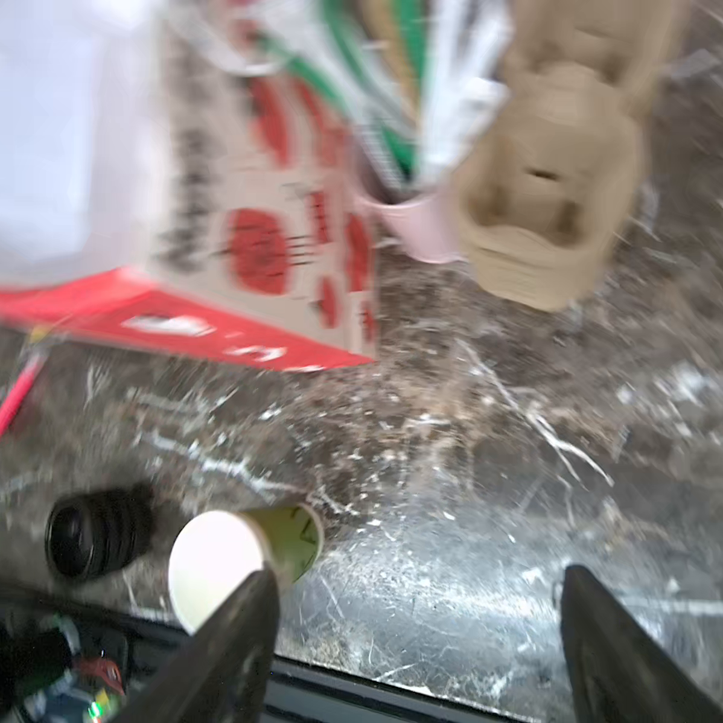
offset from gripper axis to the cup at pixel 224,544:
left: 15 centimetres, down: 17 centimetres
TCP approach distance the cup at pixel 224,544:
15 centimetres
